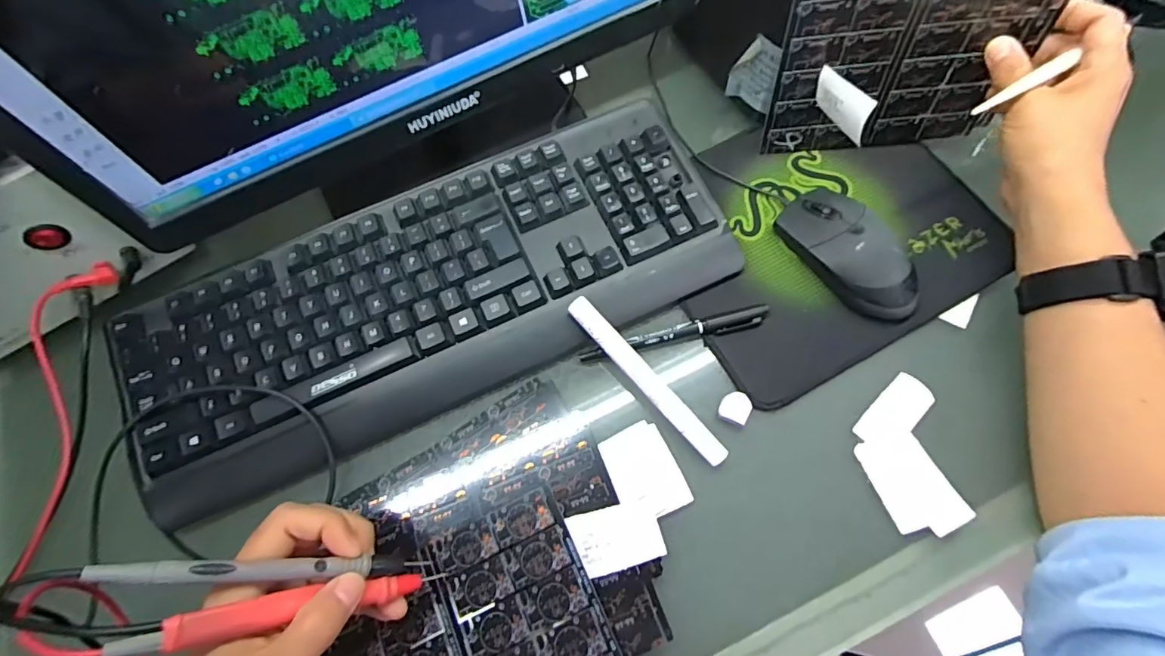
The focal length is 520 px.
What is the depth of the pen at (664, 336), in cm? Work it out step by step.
Edge pixels: (578, 358), (768, 313)
True size across the view ≈ 14.0 cm
Size in pixels = √((768 - 578)² + (358 - 313)²) = 195 px
Distance from the camera = focal length × true size / size in pixels = 520 × 14.0 / 195 = 37.3 cm
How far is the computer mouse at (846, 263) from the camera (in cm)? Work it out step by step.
Edge pixels: (797, 196), (913, 314)
True size across the view ≈ 12.0 cm
Size in pixels = √((913 - 797)² + (314 - 196)²) = 165 px
Distance from the camera = focal length × true size / size in pixels = 520 × 12.0 / 165 = 37.8 cm
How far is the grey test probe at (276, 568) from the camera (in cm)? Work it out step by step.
Edge pixels: (80, 571), (426, 566)
True size across the view ≈ 16.4 cm
Size in pixels = √((426 - 80)² + (571 - 566)²) = 346 px
Distance from the camera = focal length × true size / size in pixels = 520 × 16.4 / 346 = 24.6 cm
